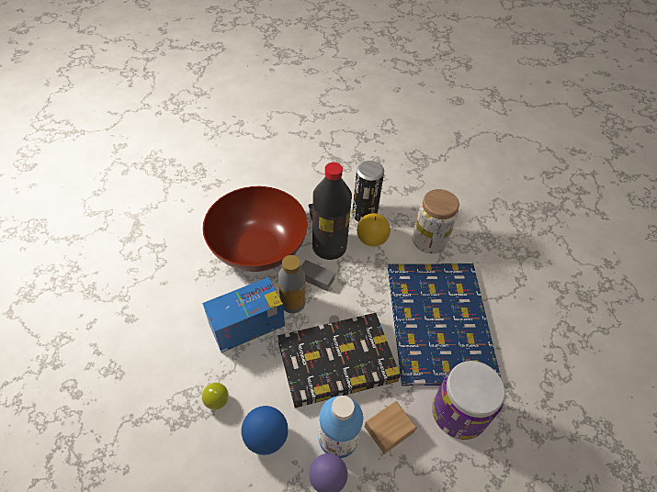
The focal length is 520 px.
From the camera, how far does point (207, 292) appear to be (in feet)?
3.154

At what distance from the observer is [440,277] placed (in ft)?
3.234

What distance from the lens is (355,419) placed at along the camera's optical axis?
0.711 meters

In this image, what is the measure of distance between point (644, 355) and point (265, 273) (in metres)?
0.694

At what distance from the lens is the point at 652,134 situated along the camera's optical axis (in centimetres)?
127.9

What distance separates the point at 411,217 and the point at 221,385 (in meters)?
0.526

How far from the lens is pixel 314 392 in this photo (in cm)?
82.2

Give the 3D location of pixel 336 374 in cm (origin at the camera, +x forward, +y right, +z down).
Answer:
(84.2, 1.4, 21.2)

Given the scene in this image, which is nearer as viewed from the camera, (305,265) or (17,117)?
(305,265)

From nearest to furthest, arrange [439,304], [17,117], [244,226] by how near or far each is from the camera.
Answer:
1. [439,304]
2. [244,226]
3. [17,117]

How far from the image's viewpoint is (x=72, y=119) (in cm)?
125.2

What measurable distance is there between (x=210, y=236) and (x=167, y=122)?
0.423 metres

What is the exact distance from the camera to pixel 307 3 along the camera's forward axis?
5.316 feet

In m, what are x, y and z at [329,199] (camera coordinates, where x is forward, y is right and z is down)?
(0.892, 0.002, -0.080)

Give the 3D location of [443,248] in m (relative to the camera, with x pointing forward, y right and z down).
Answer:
(1.024, 0.227, 0.005)

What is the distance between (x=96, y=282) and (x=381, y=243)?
553mm

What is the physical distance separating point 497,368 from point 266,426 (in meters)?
0.402

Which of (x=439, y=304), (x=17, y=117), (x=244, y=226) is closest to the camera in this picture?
(x=439, y=304)

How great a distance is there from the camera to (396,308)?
0.940 metres

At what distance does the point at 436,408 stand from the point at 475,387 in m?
0.084

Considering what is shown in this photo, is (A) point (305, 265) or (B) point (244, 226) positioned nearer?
(A) point (305, 265)

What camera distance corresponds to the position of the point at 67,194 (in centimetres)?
110.2
